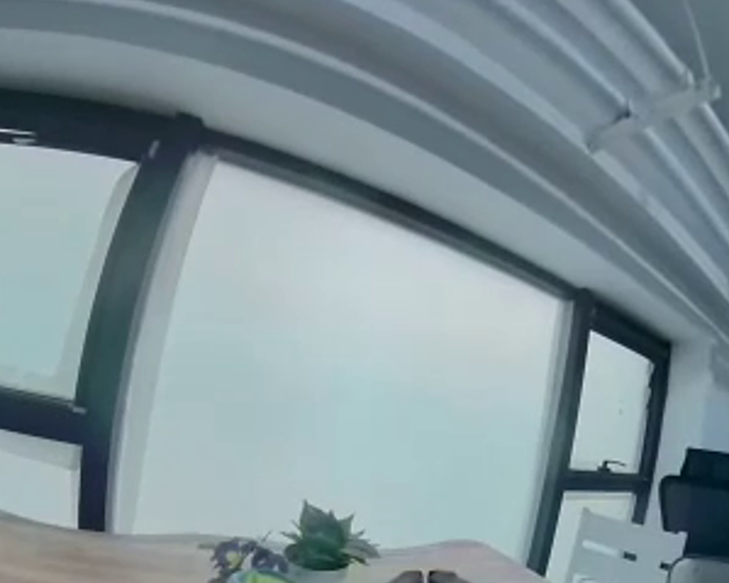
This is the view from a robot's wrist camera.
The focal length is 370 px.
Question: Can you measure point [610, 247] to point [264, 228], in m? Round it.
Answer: ~1.27m

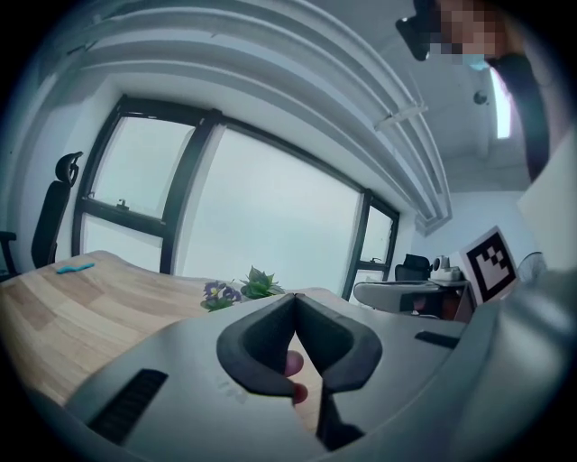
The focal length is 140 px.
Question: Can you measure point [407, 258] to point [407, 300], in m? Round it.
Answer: ~1.73m

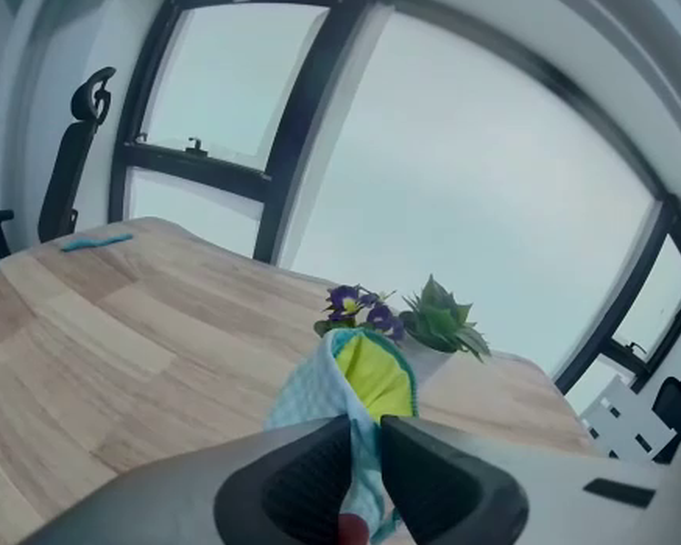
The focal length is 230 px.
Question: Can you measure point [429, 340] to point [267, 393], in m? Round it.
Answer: ~0.22m

